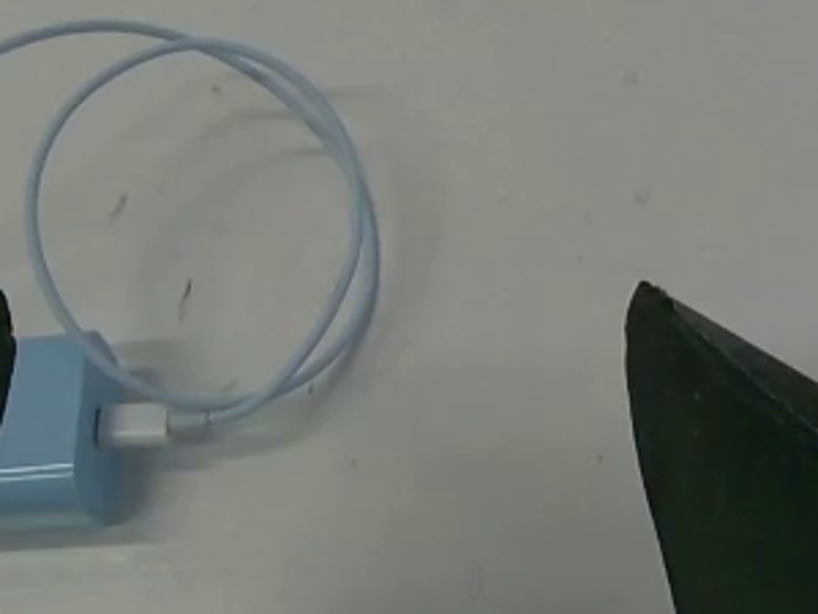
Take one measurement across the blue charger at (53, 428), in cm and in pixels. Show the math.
Real span ≈ 4.1 cm
Opposite edges: (53, 337), (53, 528)
Apparent span = 528 - 337 = 191 px
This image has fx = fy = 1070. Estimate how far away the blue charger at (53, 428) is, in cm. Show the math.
Depth = focal length · real span / apparent span = 1070 · 4.1 / 191 = 23.0 cm
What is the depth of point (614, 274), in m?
0.264
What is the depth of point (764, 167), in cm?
27.6
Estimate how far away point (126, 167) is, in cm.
30.1
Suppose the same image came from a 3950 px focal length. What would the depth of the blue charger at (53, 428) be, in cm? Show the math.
Depth = focal length · real span / apparent span = 3950 · 4.1 / 191 = 84.8 cm
